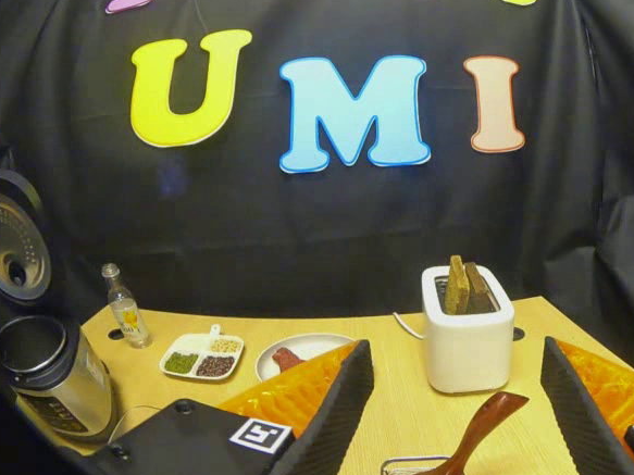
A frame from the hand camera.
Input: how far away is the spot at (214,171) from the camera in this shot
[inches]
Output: 33.0in
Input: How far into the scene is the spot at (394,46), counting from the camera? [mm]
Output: 777mm
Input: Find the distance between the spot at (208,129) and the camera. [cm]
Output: 80.5cm
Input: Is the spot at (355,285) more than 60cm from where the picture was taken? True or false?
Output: true
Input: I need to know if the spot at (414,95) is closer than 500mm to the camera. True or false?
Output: false
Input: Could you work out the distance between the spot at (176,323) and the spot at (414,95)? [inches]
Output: 34.4in
